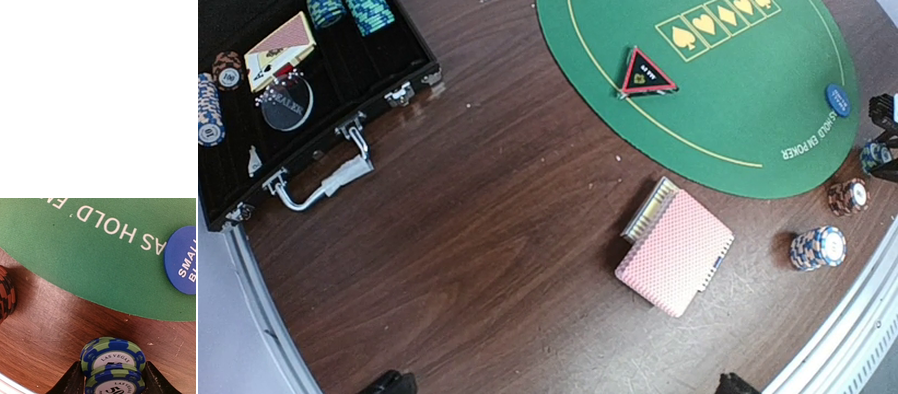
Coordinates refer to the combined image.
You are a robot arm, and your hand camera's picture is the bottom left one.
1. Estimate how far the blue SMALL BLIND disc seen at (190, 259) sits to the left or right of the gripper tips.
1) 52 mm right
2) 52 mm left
1) 52 mm right
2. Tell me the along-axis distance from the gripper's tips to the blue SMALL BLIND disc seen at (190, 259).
22 mm
